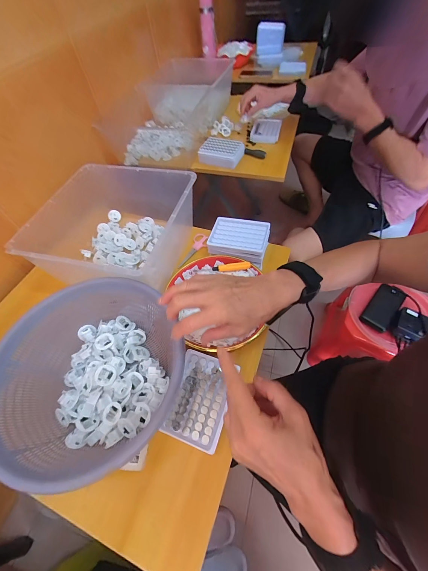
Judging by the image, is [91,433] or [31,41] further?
[31,41]

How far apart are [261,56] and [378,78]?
2.224 ft

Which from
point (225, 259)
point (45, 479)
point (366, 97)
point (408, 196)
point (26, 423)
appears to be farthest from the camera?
point (408, 196)

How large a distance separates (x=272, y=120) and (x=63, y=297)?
0.92 metres

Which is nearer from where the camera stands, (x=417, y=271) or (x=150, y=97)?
(x=417, y=271)

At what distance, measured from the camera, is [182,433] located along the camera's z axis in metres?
0.36

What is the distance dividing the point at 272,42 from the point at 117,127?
849 millimetres

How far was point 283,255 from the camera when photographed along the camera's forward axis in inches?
24.18

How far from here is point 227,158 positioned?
2.531 feet

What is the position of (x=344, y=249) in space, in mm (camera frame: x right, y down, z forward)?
(190, -52, 353)

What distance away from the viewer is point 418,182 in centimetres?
64.8

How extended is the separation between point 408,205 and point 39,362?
106.1 cm

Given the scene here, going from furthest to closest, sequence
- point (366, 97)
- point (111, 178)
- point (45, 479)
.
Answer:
point (366, 97), point (111, 178), point (45, 479)

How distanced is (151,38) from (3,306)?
106.0 cm

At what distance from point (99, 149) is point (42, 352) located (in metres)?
0.66

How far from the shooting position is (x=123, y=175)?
0.60 m

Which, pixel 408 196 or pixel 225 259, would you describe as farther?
pixel 408 196

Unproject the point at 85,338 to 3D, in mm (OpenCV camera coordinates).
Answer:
(-248, 102, 468)

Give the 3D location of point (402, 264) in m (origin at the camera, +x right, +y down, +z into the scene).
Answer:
(0.242, -0.027, 0.312)

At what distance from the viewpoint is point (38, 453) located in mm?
333

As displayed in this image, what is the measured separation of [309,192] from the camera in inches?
49.31

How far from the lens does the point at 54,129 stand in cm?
70.0

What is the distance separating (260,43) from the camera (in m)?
1.09
